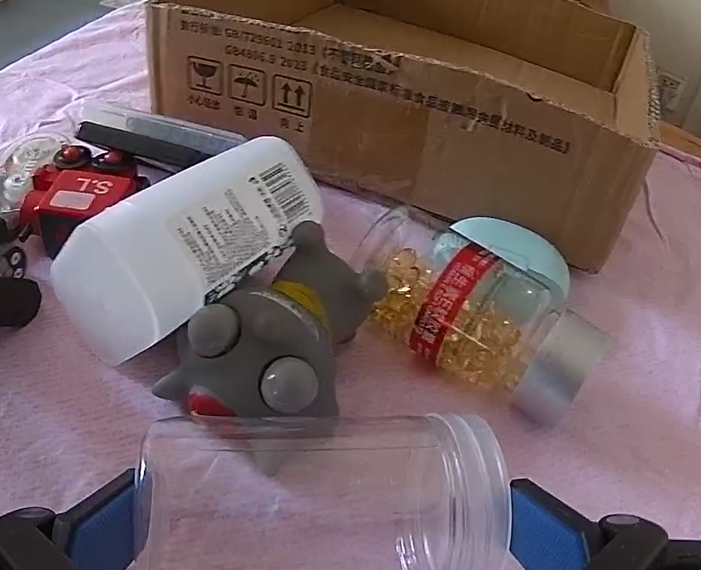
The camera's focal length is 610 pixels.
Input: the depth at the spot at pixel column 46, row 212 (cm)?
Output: 23 centimetres
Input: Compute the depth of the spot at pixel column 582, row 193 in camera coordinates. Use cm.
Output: 26 centimetres
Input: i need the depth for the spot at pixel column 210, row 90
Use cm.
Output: 30 centimetres
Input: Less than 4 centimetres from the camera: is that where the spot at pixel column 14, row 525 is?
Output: nope
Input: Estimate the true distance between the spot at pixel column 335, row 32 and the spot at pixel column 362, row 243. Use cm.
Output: 23 centimetres
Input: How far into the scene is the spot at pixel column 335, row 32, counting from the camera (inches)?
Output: 17 inches
